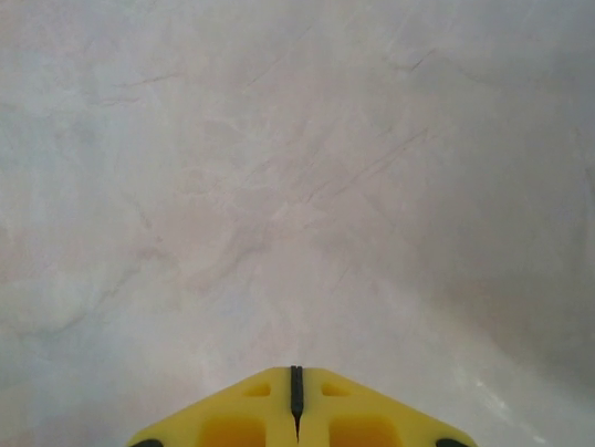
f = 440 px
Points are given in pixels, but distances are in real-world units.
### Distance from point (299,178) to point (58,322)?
Measured in 3D, the distance from point (58,322) to point (299,178) is 7.5 inches.

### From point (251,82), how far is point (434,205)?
The distance of point (251,82) from point (434,205) is about 2.8 inches.

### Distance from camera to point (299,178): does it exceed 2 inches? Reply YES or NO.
YES

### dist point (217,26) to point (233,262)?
distance from point (217,26) to point (233,262) is roughly 3.2 inches

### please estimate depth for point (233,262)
The distance between the lens and point (233,262) is 5.9 inches.

